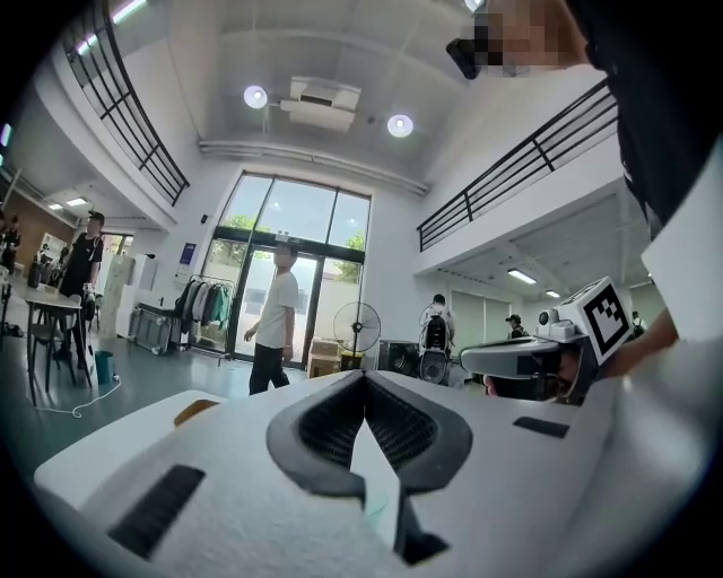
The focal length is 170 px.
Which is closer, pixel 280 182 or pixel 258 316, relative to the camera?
pixel 258 316

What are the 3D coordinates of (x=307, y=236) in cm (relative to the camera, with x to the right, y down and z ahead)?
(-128.9, -121.2, 385.8)

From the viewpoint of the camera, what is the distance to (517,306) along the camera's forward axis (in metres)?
5.439

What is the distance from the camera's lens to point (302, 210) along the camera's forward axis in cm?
396.1

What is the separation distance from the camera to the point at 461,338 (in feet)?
14.409

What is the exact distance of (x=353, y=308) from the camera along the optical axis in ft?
10.778

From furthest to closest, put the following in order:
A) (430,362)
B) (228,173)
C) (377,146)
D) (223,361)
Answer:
1. (377,146)
2. (228,173)
3. (223,361)
4. (430,362)

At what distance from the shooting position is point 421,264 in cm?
396.0

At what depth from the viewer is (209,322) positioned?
2390 millimetres

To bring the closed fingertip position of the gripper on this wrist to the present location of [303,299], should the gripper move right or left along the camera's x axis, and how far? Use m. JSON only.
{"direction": "left", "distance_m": 1.284}

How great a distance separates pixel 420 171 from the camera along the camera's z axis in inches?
172.58

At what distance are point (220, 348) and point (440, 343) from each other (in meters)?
4.165

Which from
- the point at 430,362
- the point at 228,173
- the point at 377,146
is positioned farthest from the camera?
the point at 377,146

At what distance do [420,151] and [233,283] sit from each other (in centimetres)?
586.0

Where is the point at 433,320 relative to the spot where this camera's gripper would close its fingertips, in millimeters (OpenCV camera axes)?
(937, 382, 2045)

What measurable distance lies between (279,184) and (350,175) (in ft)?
6.396

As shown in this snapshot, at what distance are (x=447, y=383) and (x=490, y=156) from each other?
181.72 inches

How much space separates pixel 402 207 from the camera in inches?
177.72

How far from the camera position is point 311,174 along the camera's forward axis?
390.3cm

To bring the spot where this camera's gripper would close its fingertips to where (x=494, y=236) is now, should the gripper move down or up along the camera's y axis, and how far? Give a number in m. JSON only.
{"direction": "up", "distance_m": 0.821}

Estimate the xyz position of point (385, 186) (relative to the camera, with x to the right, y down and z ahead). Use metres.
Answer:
(0.677, -2.901, 4.472)

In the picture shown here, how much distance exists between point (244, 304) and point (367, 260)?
2.891 meters

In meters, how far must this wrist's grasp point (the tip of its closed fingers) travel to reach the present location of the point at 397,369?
3.203

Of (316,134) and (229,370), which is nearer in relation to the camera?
(229,370)

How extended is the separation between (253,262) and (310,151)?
3.014 meters

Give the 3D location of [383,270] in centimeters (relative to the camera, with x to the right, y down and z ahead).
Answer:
(50.5, -40.7, 401.1)
